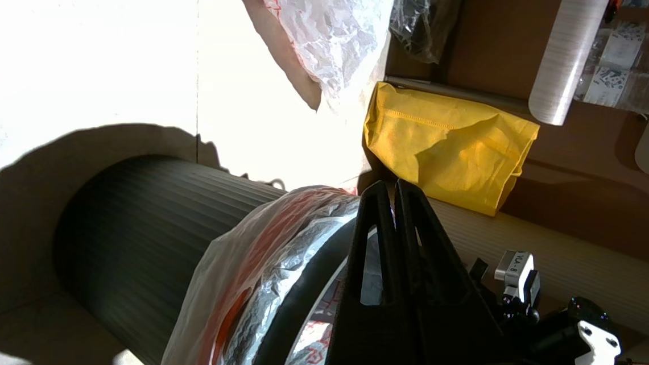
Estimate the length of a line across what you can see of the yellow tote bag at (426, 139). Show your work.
Physical size ≈ 34.3 cm
Endpoints: (365, 119), (521, 172)
Size in the image = √((521 - 365)² + (172 - 119)²) = 165 px
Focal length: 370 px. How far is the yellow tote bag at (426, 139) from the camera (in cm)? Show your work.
Distance = focal length × physical size / size in the image = 370 × 34.3 / 165 = 76.9 cm
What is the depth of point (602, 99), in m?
0.657
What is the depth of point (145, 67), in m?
0.378
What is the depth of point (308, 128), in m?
0.654
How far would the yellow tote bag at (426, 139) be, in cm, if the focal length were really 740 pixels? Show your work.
Distance = focal length × physical size / size in the image = 740 × 34.3 / 165 = 153.8 cm
